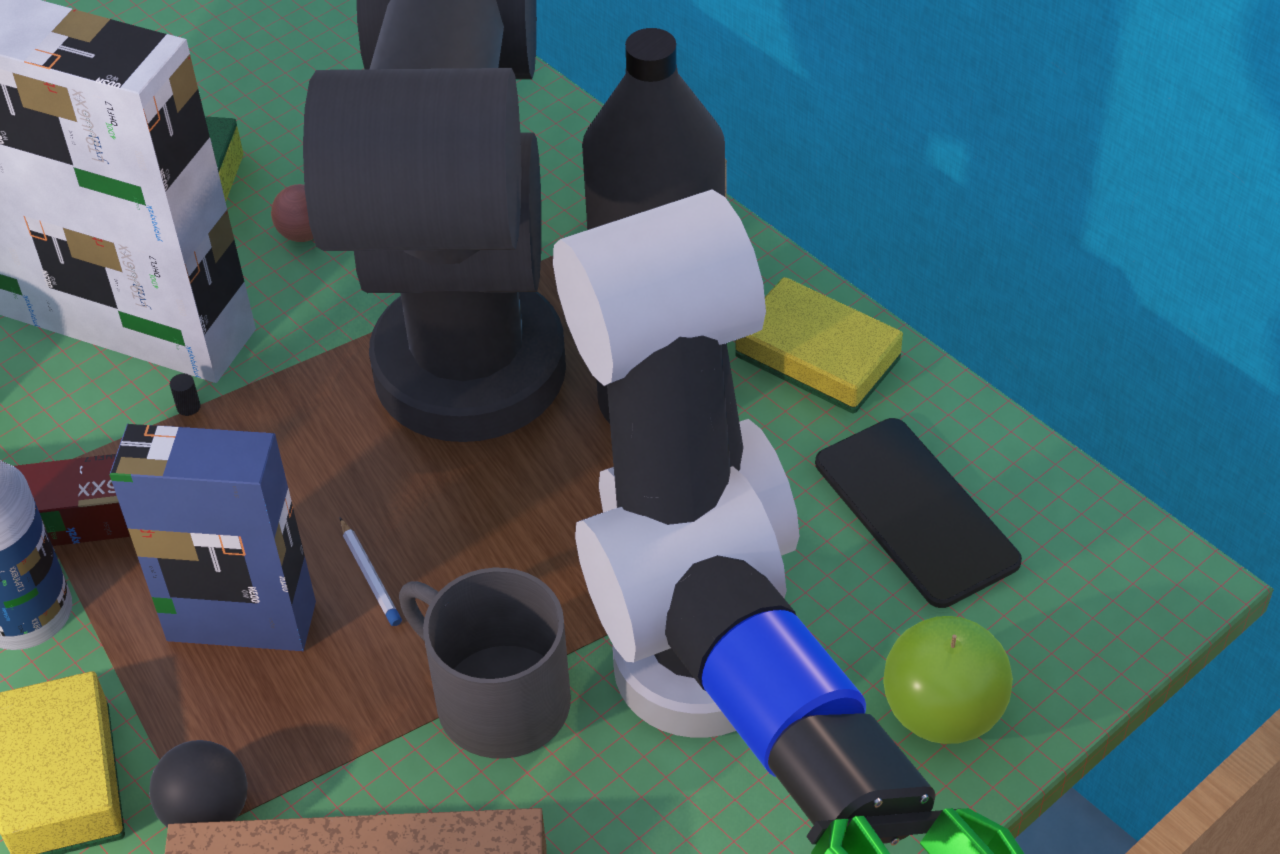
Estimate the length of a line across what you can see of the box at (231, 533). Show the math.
Actual span ≈ 9.7 cm
Endpoints: (138, 556), (295, 518)
Apparent span = √((295 - 138)² + (556 - 518)²) = 162 px
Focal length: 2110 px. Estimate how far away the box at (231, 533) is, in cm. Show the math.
Depth = focal length · actual span / apparent span = 2110 · 9.7 / 162 = 126.3 cm
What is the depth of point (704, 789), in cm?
126.8
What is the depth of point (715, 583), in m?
1.089
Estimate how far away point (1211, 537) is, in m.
1.710
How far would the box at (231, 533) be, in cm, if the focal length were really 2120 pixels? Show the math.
Depth = focal length · actual span / apparent span = 2120 · 9.7 / 162 = 126.9 cm
